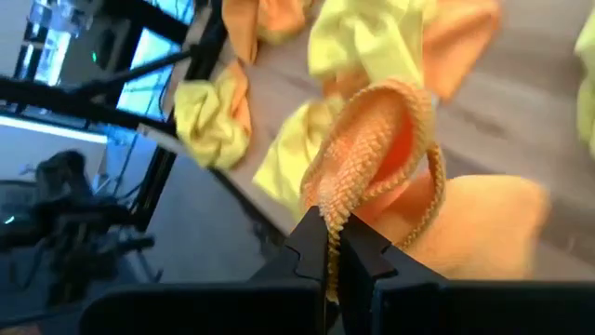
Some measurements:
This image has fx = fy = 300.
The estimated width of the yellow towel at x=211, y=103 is 13.8 centimeters.
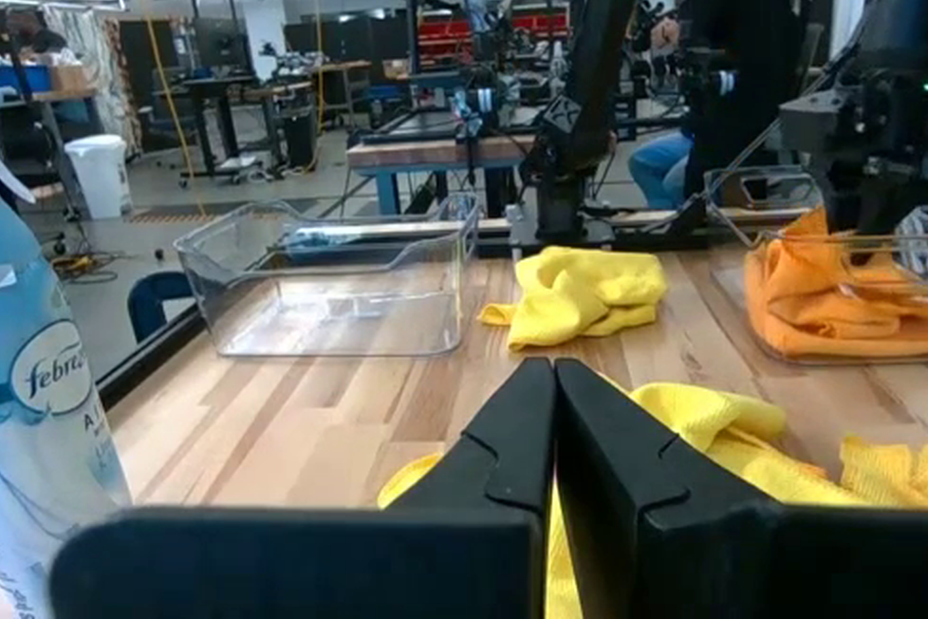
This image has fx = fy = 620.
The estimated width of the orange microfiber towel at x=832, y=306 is 9.0 centimeters.
